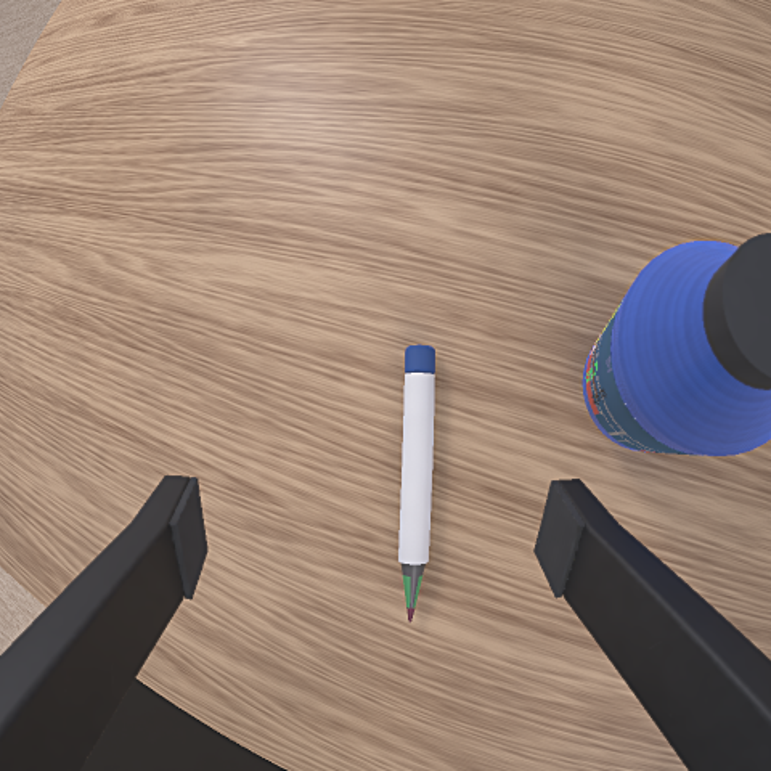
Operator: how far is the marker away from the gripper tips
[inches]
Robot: Approx. 3.6 in.
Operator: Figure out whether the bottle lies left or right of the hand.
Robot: Right.
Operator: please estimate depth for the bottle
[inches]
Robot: Approx. 3.9 in.
